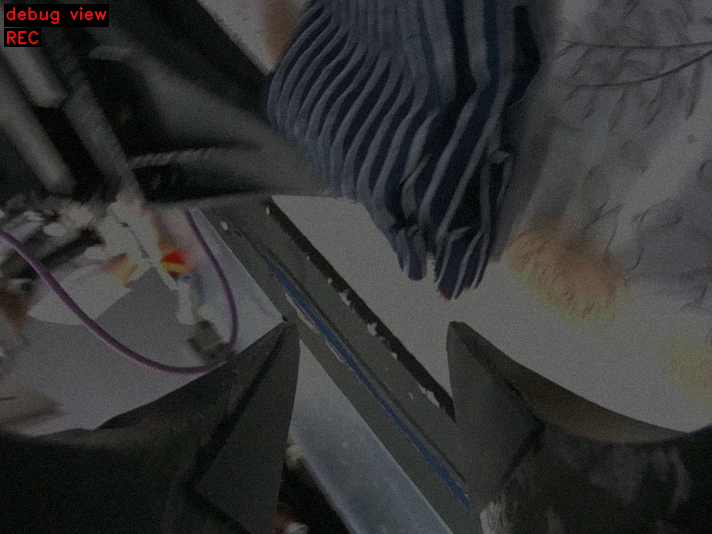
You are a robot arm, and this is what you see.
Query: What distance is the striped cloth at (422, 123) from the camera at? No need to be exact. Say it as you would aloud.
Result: One hundred eighteen millimetres.
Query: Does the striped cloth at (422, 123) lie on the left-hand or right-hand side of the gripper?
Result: Right.
